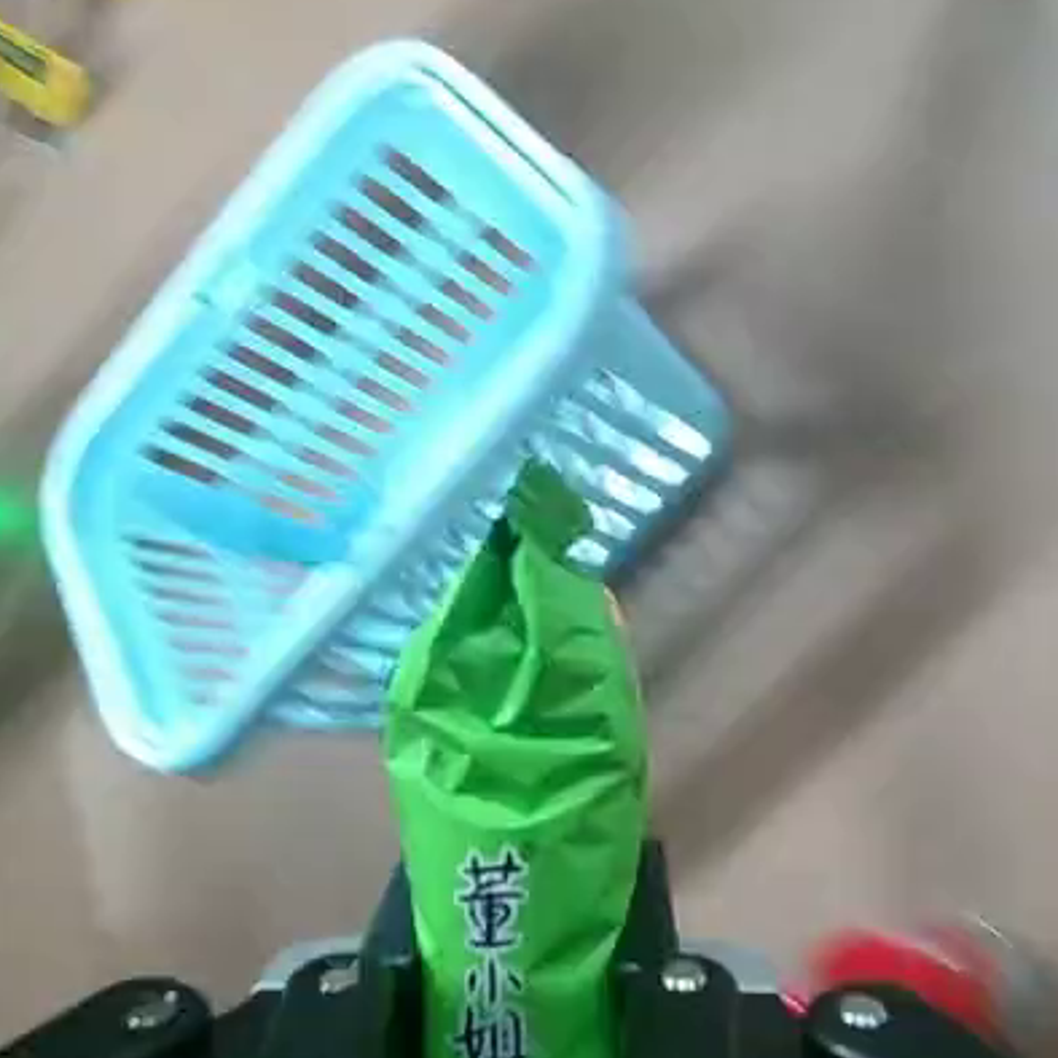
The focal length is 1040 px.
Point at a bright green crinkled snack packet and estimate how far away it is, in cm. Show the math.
Position in the image: (514, 731)
Endpoints: (398, 813), (643, 813)
Apparent span = 643 - 398 = 245 px
True span ≈ 2.9 cm
Distance = focal length * true span / apparent span = 1040 * 2.9 / 245 = 12.3 cm
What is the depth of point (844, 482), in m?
0.497
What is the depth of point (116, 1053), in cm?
9.6
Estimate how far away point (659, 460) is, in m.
0.533
